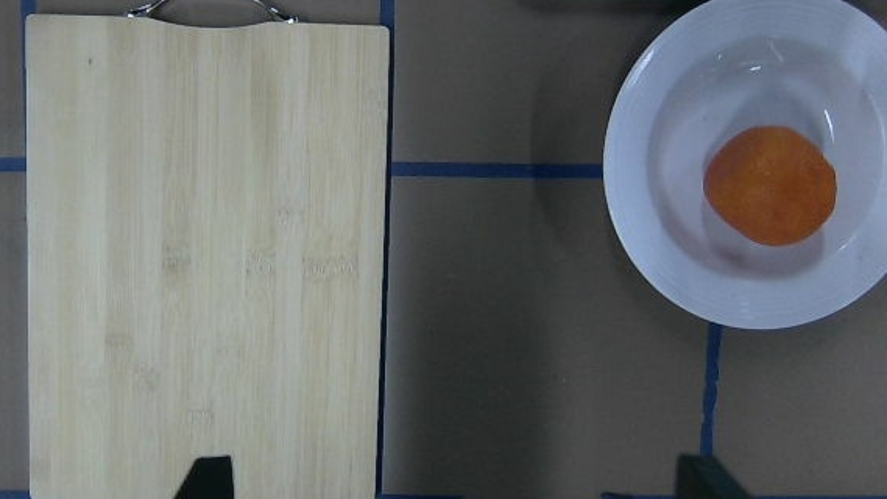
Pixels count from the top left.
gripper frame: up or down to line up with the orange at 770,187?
up
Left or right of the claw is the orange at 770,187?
right
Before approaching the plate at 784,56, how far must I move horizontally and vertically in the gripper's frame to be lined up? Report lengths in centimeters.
24.8 to the right, then 12.6 up
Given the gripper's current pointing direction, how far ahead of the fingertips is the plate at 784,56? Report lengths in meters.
0.342
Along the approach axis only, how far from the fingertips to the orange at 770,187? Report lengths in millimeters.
292
